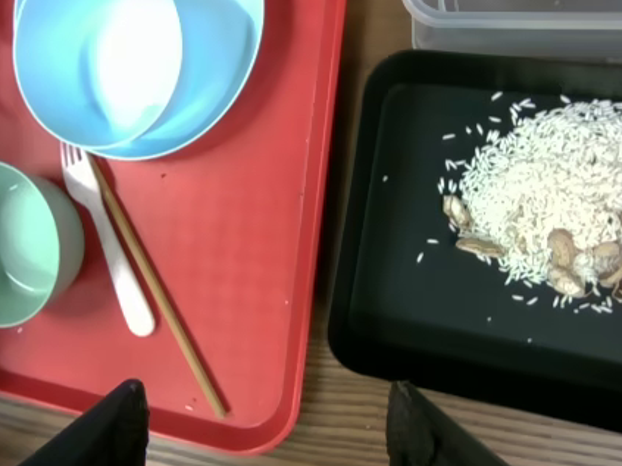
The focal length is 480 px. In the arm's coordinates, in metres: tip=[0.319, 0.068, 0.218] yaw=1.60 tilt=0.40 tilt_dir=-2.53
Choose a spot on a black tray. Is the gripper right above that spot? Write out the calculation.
Black tray: at (388, 259)
Going straight down, the gripper lands at: (345, 253)
Offset right in the image ≈ 0.027 m
Offset up in the image ≈ -0.005 m
Image right, in the arm's axes = (cos(yaw), sin(yaw)) = (cos(1.60), sin(1.60)) = (-0.029, 1.000)
Image up, in the arm's axes = (-sin(yaw), cos(yaw)) = (-1.000, -0.029)
Move = offset right × image right + offset up × image up = 0.027 × (-0.029, 1.000) + (-0.005) × (-1.000, -0.029) = (0.004, 0.027) m
Goal = tip + move = (0.319, 0.068) + (0.004, 0.027) = (0.323, 0.095) m
Distance to move = √(0.004² + 0.027²) = 0.027 m
Lined up (within 0.02 m)? 0.027 ≥ 0.02, so no
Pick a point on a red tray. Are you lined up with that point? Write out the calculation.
Red tray: at (286, 185)
Going straight down, the gripper lands at: (345, 253)
Offset right in the image ≈ -0.042 m
Offset up in the image ≈ 0.042 m
Image right, in the arm's axes = (cos(yaw), sin(yaw)) = (cos(1.60), sin(1.60)) = (-0.029, 1.000)
Image up, in the arm's axes = (-sin(yaw), cos(yaw)) = (-1.000, -0.029)
Move = offset right × image right + offset up × image up = -0.042 × (-0.029, 1.000) + 0.042 × (-1.000, -0.029) = (-0.041, -0.043) m
Goal = tip + move = (0.319, 0.068) + (-0.041, -0.043) = (0.278, 0.025) m
Distance to move = √((-0.041)² + (-0.043)²) = 0.059 m
Lined up (within 0.02 m)? 0.059 ≥ 0.02, so no
